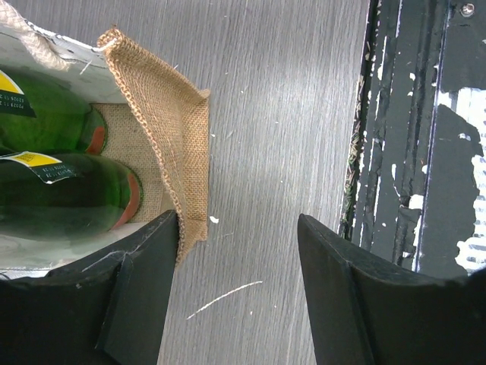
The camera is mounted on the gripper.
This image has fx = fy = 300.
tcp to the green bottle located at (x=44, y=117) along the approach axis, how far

0.083 m

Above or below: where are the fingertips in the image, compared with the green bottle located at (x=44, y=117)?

below

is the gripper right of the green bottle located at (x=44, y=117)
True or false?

true

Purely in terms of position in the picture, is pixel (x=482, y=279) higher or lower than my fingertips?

lower

